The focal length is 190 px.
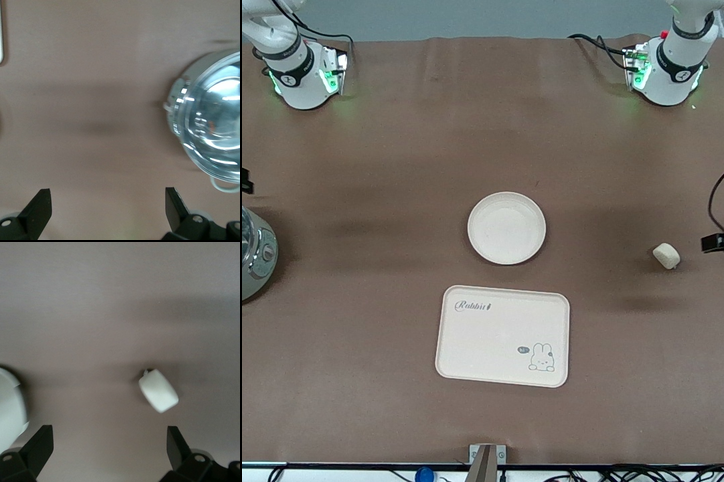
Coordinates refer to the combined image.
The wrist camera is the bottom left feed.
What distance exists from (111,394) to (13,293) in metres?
0.210

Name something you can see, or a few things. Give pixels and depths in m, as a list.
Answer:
- bun (158, 390): 0.277 m

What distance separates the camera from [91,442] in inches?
13.71

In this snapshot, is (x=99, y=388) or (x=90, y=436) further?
(x=90, y=436)

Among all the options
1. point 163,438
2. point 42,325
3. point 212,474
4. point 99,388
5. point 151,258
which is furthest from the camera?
point 163,438

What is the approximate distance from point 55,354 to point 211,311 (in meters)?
0.240

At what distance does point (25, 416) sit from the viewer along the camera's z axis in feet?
1.071

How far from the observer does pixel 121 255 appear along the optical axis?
0.853ft

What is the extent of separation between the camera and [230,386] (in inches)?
12.15

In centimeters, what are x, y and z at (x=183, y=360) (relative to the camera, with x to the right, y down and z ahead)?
(9.8, -0.2, 29.9)

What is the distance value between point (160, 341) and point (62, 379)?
166mm

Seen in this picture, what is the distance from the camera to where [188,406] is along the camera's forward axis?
32.1 cm

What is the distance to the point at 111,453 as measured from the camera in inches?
13.95

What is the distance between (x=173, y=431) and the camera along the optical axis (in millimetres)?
138

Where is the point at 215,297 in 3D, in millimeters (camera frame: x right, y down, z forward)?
(134, -91, 271)

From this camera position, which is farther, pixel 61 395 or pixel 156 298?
pixel 61 395

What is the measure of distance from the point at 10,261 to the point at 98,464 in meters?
0.363

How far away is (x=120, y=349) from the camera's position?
29.7 centimetres
